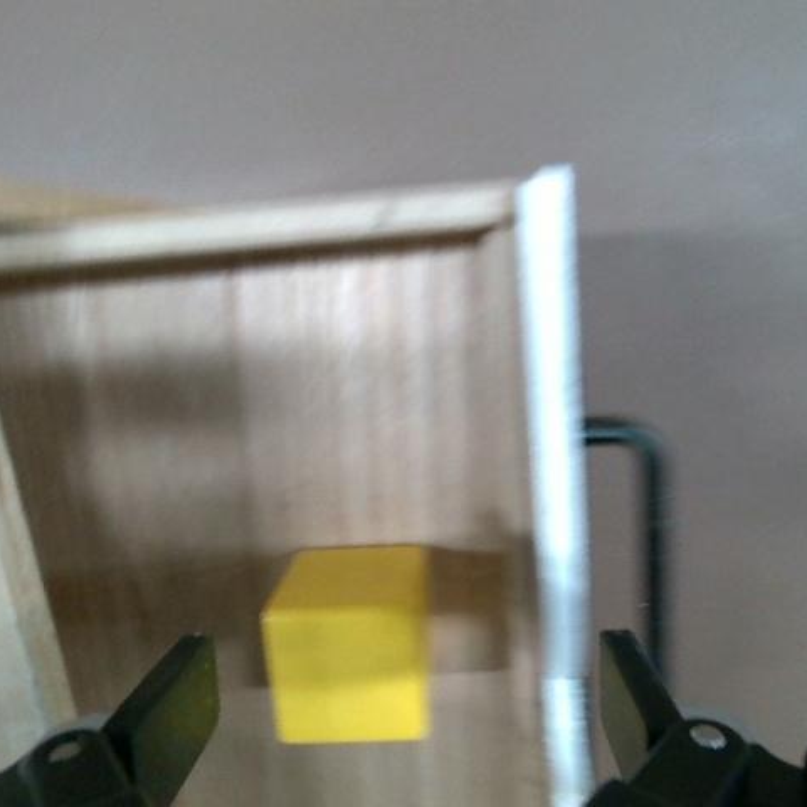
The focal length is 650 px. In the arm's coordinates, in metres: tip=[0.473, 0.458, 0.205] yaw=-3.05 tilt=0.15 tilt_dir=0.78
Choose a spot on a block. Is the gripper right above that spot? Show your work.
Block: pixel (343, 621)
Where the gripper would land: (441, 530)
Gap right in the image ≈ -0.023 m
Gap up in the image ≈ -0.007 m
Image right, in the arm's axes = (cos(yaw), sin(yaw)) = (cos(-3.05), sin(-3.05)) = (-0.996, -0.091)
Image up, in the arm's axes = (-sin(yaw), cos(yaw)) = (0.091, -0.996)
Move = gap right × image right + gap up × image up = -0.023 × (-0.996, -0.091) + (-0.007) × (0.091, -0.996) = (0.022, 0.009) m
Goal = tip + move = (0.473, 0.458) + (0.022, 0.009) = (0.495, 0.467) m
Distance to move = √(0.022² + 0.009²) = 0.024 m
Lined up (within 0.02 m)? 0.024 ≥ 0.02, so no
